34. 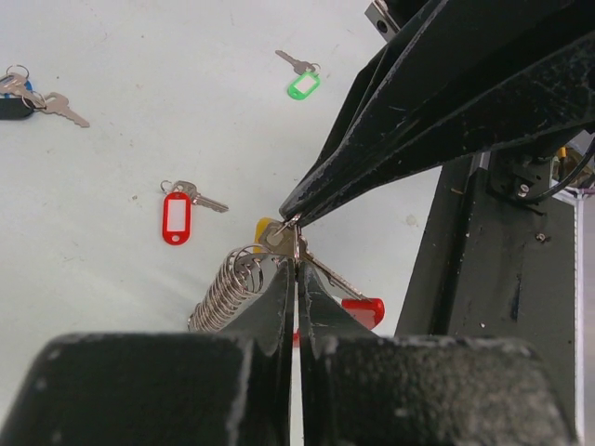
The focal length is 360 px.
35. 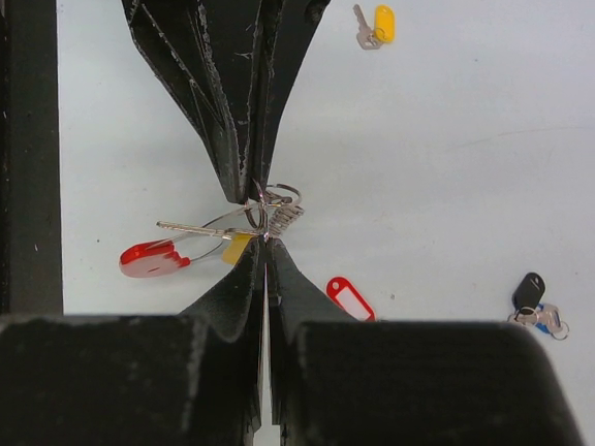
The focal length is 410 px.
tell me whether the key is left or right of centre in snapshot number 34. left
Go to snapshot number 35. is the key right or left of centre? right
